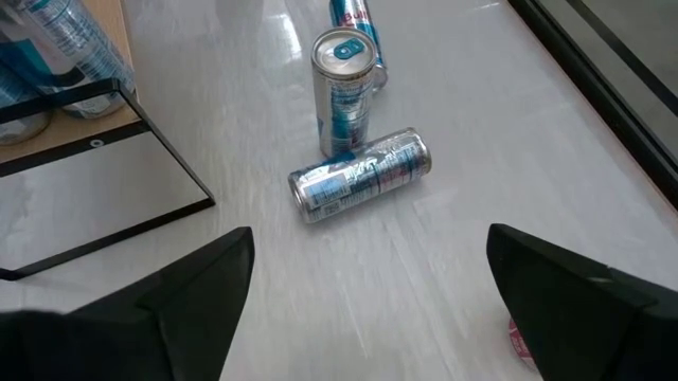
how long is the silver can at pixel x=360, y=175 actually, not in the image Best guess, 13.5 cm.
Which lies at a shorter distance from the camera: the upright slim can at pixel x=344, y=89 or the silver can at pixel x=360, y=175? The upright slim can.
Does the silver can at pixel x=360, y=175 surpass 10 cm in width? no
